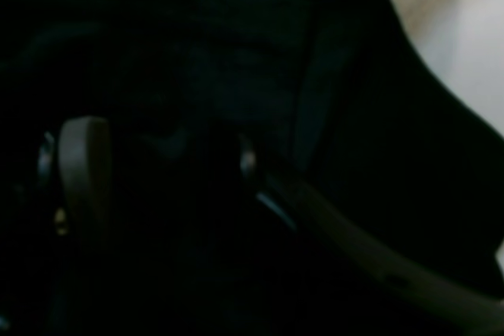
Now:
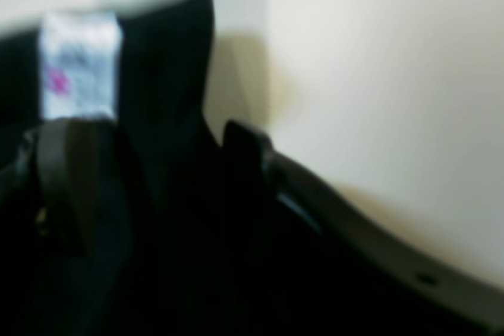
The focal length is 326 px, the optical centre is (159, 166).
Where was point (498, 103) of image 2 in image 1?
out of view
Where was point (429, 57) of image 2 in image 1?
out of view
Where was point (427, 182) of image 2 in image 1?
out of view
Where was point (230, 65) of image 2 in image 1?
out of view
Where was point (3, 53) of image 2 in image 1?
out of view
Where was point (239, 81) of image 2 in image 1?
out of view
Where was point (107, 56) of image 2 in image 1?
out of view
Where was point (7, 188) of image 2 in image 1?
on the gripper
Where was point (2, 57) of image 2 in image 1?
out of view
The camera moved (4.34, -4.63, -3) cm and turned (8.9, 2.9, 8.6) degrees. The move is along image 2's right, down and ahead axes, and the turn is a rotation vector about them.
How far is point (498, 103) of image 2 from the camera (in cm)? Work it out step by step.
Same point in image 1: out of view, so can't triangulate
Depth ≈ 19.2 cm
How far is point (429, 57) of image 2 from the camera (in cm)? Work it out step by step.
Same point in image 1: out of view, so can't triangulate
Depth ≈ 19.5 cm
